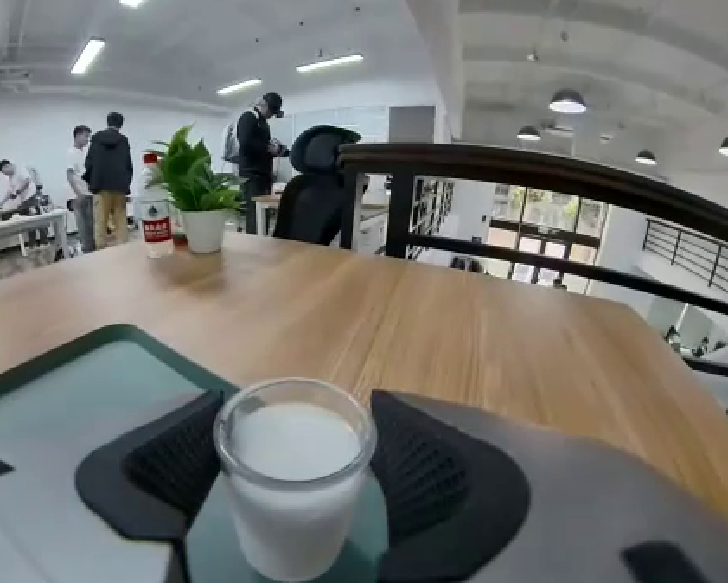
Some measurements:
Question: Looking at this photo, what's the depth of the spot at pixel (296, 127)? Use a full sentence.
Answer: Along the camera's viewing axis, the spot at pixel (296, 127) is 18.3 ft out.

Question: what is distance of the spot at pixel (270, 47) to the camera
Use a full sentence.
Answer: Judging by eye, the spot at pixel (270, 47) is 13.2 ft from the camera.

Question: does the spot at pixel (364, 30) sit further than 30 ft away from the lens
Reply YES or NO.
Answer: NO.

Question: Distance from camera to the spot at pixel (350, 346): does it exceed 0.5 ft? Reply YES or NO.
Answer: YES.

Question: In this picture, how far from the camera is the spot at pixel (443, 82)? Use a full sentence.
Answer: In camera coordinates, the spot at pixel (443, 82) has a depth of 9.8 ft.

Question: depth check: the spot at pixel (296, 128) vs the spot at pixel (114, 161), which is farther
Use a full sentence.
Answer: Between the spot at pixel (296, 128) and the spot at pixel (114, 161), the more distant from the lens is the spot at pixel (296, 128).

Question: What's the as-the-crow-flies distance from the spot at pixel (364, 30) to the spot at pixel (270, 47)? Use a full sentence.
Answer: Taking depth into account, the spot at pixel (364, 30) and the spot at pixel (270, 47) are 6.8 ft apart.

